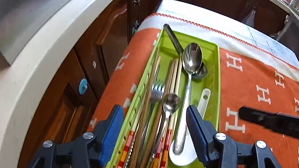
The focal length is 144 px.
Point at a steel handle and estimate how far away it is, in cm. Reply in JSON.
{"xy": [173, 38], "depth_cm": 27.2}
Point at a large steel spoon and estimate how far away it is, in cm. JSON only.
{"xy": [191, 63], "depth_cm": 25.7}
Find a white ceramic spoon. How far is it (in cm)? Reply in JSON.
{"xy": [184, 154], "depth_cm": 17.0}
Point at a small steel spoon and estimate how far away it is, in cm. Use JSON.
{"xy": [170, 103], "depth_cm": 20.5}
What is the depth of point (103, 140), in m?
0.072
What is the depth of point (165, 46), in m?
0.299
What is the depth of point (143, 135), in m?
0.184
